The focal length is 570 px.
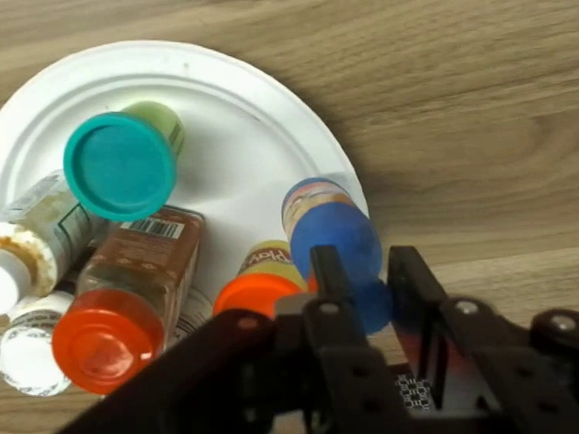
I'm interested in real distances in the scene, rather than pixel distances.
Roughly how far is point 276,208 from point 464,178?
10.1 cm

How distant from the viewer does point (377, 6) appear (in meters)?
0.27

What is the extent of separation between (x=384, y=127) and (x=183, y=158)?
0.354 feet

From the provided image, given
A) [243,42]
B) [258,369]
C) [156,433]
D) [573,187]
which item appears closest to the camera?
[156,433]

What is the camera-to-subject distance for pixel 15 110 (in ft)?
0.93

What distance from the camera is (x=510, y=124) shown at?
0.29 metres

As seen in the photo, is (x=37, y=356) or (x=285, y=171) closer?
(x=37, y=356)

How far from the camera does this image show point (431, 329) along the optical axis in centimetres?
13.6

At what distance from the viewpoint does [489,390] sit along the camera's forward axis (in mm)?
97

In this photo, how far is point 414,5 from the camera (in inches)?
10.66

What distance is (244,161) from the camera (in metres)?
0.31

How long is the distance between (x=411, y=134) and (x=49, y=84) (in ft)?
0.60

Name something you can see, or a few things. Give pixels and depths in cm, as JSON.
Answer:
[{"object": "white plate", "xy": [236, 149], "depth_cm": 30.4}]

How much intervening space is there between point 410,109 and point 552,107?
68mm

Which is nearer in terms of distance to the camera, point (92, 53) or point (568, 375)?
point (568, 375)

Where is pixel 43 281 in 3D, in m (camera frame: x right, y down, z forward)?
(-0.112, 0.029, 0.254)

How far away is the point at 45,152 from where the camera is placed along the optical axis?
306 millimetres

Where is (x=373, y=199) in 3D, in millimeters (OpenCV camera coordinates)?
(45, -10, 312)
